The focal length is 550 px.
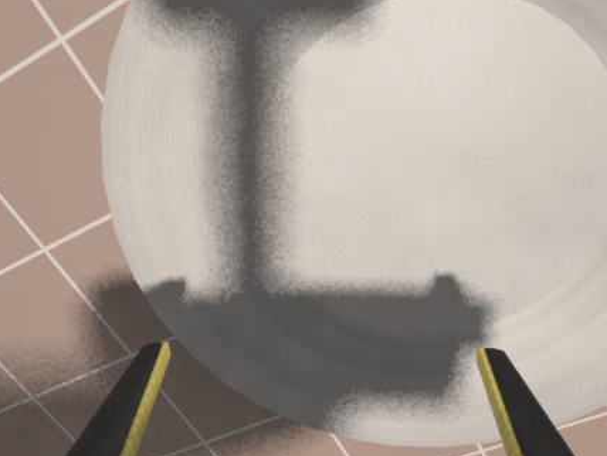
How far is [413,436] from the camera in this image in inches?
7.46

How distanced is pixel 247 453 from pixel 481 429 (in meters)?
0.093

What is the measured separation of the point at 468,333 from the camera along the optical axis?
18.1cm

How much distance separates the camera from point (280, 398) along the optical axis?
18.7 centimetres

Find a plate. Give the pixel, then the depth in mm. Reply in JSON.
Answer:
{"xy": [441, 151], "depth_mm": 156}

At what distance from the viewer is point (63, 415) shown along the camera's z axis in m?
0.218

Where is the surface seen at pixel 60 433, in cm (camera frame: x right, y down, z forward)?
(-9.8, 8.4, 22.3)

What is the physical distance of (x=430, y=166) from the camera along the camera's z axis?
15.8 centimetres

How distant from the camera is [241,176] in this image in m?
0.162

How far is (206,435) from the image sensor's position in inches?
8.56

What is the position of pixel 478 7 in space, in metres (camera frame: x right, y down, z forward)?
(0.044, -0.055, 0.139)

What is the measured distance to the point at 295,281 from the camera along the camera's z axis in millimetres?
178
